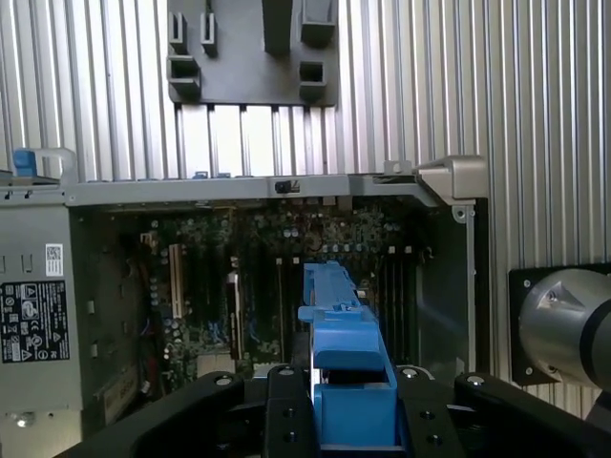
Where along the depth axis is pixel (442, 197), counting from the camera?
0.317 m
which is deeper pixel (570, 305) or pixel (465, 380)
pixel (570, 305)
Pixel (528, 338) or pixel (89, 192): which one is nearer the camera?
pixel (89, 192)
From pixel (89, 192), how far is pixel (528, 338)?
0.524 m
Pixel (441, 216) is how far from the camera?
0.384 m
